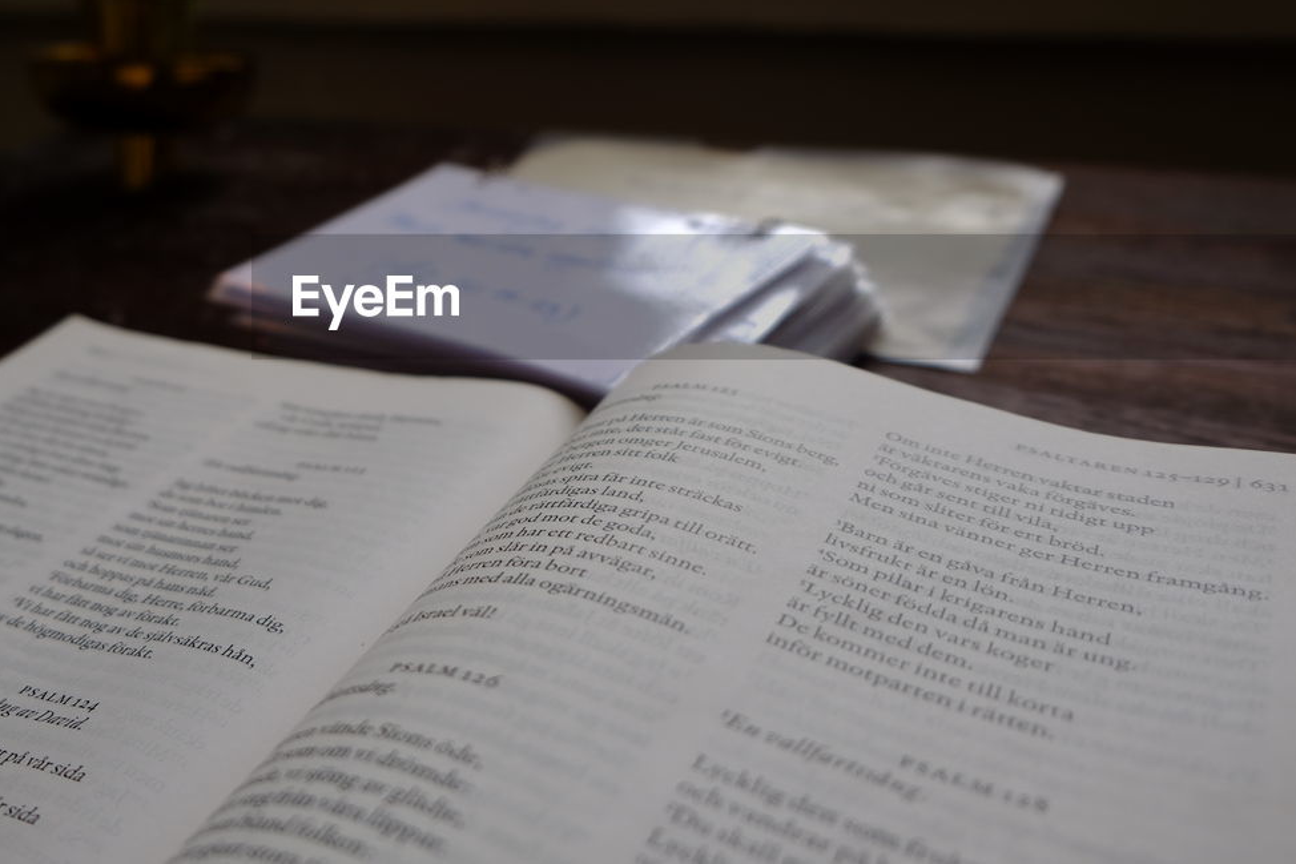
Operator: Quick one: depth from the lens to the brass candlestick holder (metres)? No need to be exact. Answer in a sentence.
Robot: Its depth is about 0.49 meters.
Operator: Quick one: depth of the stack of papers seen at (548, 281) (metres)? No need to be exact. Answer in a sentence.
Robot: Its depth is about 0.41 meters.
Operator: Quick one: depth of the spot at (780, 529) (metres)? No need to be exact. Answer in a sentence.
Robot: Its depth is about 0.31 meters.
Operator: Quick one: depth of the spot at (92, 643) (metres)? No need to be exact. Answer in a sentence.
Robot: Its depth is about 0.31 meters.
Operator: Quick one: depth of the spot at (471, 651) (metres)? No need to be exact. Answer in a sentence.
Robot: Its depth is about 0.28 meters.
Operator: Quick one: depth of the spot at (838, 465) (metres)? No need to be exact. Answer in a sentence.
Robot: Its depth is about 0.32 meters.
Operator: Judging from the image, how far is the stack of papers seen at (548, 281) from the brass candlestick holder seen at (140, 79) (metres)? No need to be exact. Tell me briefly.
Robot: Approximately 0.15 meters.
